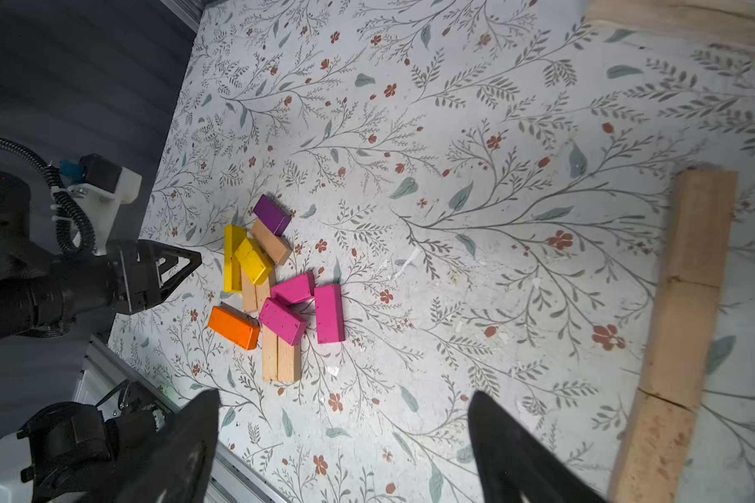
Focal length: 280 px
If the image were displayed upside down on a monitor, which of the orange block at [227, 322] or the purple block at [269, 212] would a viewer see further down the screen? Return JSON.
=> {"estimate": "the purple block"}
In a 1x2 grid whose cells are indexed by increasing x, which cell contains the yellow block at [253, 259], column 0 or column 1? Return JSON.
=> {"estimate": "column 0"}
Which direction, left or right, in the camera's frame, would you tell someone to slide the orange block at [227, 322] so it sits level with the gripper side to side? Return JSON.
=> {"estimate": "right"}
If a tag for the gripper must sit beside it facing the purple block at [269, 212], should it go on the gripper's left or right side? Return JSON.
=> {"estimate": "left"}
